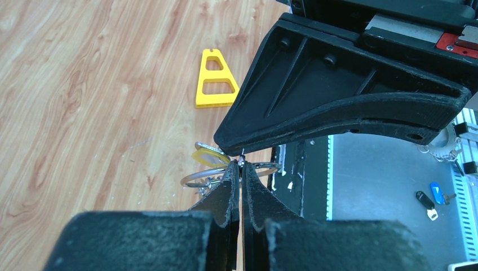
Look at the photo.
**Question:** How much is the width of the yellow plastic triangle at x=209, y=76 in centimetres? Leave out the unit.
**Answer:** 6.9

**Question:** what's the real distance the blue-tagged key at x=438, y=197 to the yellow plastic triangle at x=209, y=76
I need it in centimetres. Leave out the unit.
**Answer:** 57.9

